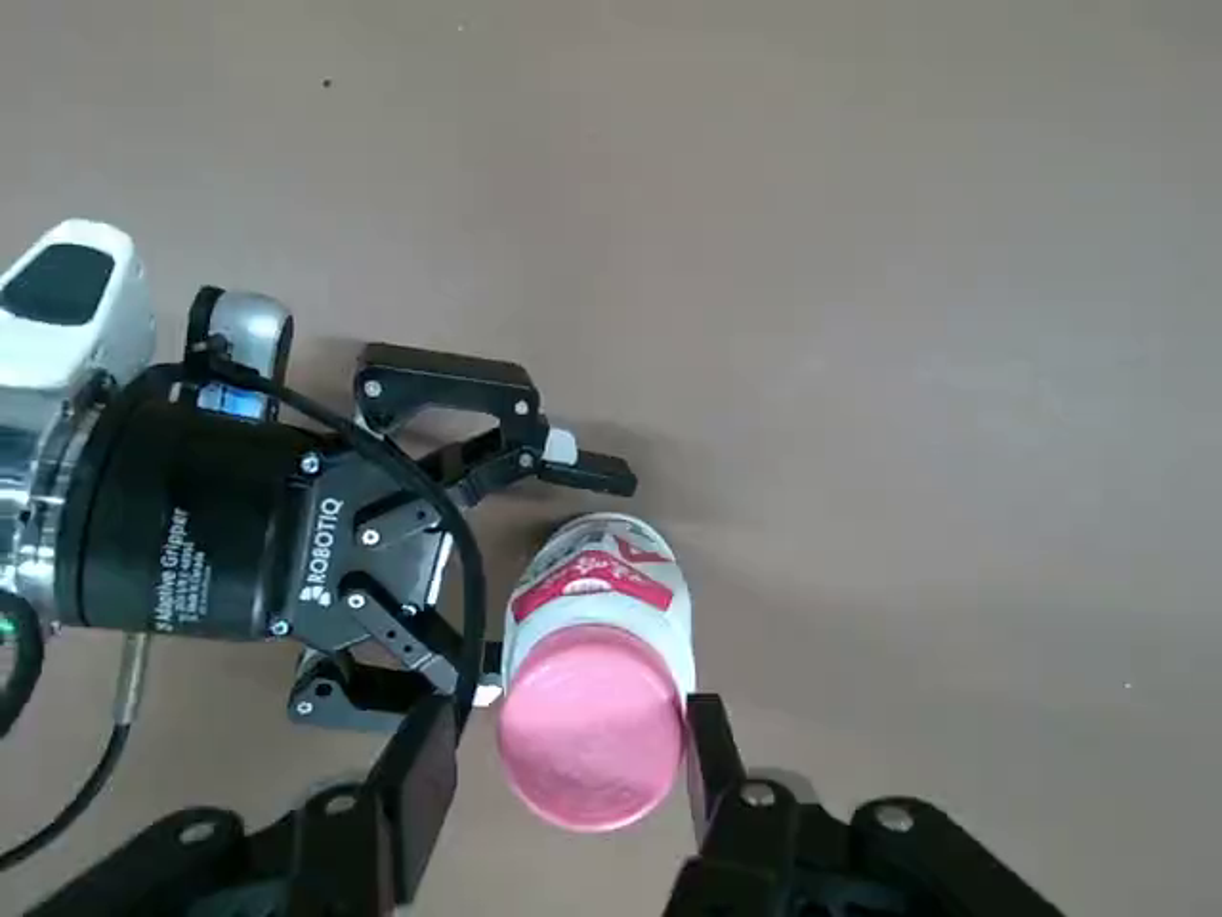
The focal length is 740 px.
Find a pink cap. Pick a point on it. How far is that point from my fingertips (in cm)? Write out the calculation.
Where the fingertips would meet: at (573, 721), depth ≈ 15.6 cm
Pink cap: at (592, 711), depth ≈ 14.5 cm
Forward = object depth - fingertip depth = 14.5 - 15.6 = -1.1 cm
Right of the fingertips ≈ 0.4 cm
Down from the fingertips ≈ -0.6 cm
Distance = sqrt(forward^2 + right^2 + down^2) = sqrt((-1.1)^2 + 0.4^2 + (-0.6)^2) = 1.3 cm
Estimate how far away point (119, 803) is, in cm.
35.3
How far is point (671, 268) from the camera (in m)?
0.35
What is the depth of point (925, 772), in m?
0.35
